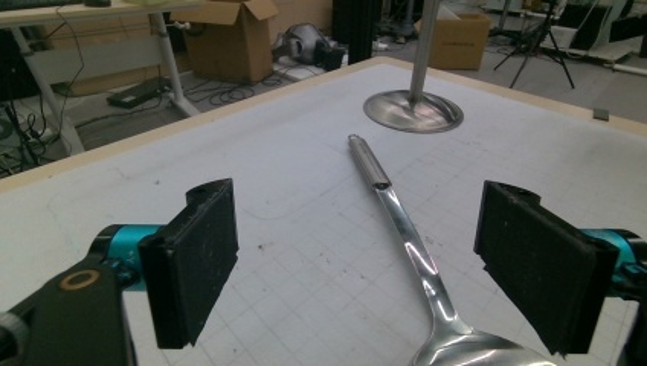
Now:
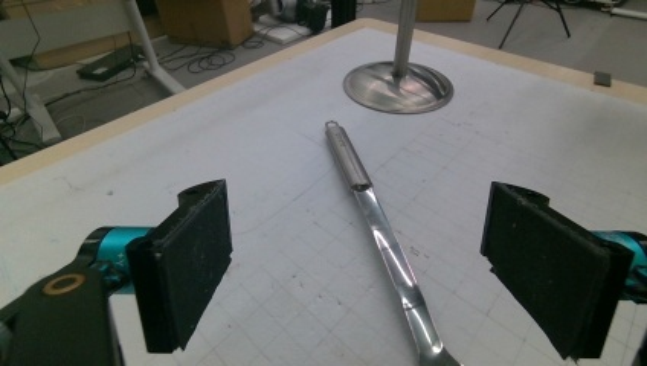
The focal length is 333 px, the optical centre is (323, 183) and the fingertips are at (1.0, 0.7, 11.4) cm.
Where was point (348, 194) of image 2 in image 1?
[370, 192]
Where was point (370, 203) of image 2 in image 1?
[390, 199]
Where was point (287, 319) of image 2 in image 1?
[316, 287]
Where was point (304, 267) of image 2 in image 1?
[330, 248]
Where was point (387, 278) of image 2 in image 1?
[405, 259]
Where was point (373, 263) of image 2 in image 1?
[392, 247]
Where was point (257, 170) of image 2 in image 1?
[286, 170]
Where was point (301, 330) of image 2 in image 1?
[328, 296]
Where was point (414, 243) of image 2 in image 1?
[428, 233]
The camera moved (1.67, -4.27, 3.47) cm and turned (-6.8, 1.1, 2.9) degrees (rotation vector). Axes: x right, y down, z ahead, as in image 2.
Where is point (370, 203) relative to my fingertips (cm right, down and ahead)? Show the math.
Same point in image 1: (390, 199)
Lens distortion: small
Corrected for the turn = (390, 199) rotated by (6.8, -1.1, -2.9) degrees = (383, 156)
Shift in y = 156 - 203 = -47 px
Pixels from centre = 156 - 183 = -27 px
Depth = (focal length * move down - pixels from centre * move ahead) / shift = (333 * (-4.27) - (-27) * 3.47) / (-47) = (-1421.91 - (-93.69)) / (-47) = -1328.22 / (-47) = 28.3 cm
Right of the camera = (x - centre x) * depth / focal length = (370 - 323) * 28.3 / 333 = 4.0 cm
Down from the camera = (y - centre y) * depth / focal length = (203 - 183) * 28.3 / 333 = 1.7 cm
From the fingertips = (right, down, depth) - fingertips = (4.0, 1.7, 28.3) - (1.0, 0.7, 11.4) = (3.0, 1.0, 16.9) cm
If I closed now, would that point be between the fingertips? no
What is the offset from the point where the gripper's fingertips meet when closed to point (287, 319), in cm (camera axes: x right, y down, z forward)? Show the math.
Same point in image 1: (316, 287)
Lens distortion: small
Corrected for the turn = (316, 287) rotated by (6.8, -1.1, -2.9) degrees = (314, 245)
Shift in y = 245 - 319 = -74 px
Pixels from centre = 245 - 183 = 62 px
Depth = (focal length * move down - pixels from centre * move ahead) / shift = (333 * (-4.27) - 62 * 3.47) / (-74) = (-1421.91 - 215.14) / (-74) = -1637.05 / (-74) = 22.1 cm
Right of the camera = (x - centre x) * depth / focal length = (287 - 323) * 22.1 / 333 = -2.4 cm
Down from the camera = (y - centre y) * depth / focal length = (319 - 183) * 22.1 / 333 = 9.0 cm
From the fingertips = (right, down, depth) - fingertips = (-2.4, 9.0, 22.1) - (1.0, 0.7, 11.4) = (-3.4, 8.3, 10.7) cm
If I closed now, would that point be between the fingertips? no
